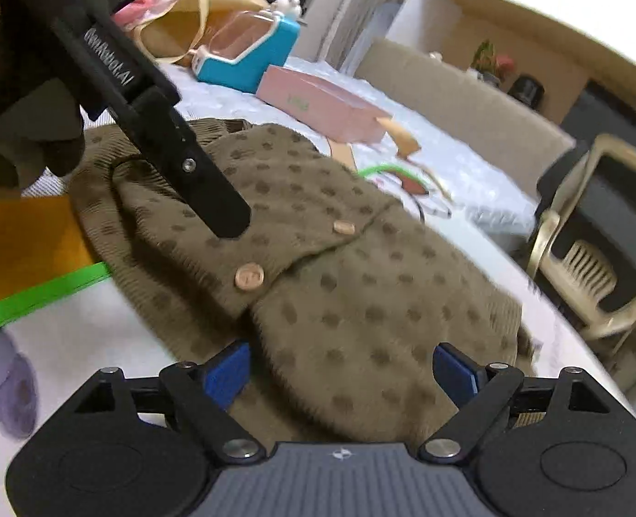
Prompt: What's the z-distance of the point at (509,165) from the camera?
Response: ~125.4 centimetres

Prompt: What's the z-distance of the point at (461,56) from the camera?
Response: ~184.5 centimetres

Prompt: What's the z-distance of the point at (408,49) from the camera?
Response: ~162.2 centimetres

Prompt: What's the z-distance of the point at (295,182) from the camera?
Response: ~24.0 centimetres

Prompt: What's the z-distance of the point at (180,105) from the camera?
Response: ~40.9 centimetres

Prompt: What's the z-distance of the point at (246,219) from the camera?
Response: ~13.9 centimetres

Prompt: Can you tell how far the point at (466,273) is from the camera?
Response: ~22.9 centimetres

Prompt: How far apart are the point at (295,182) and the point at (509,165) in real space, point to point?
Response: ~134.7 centimetres

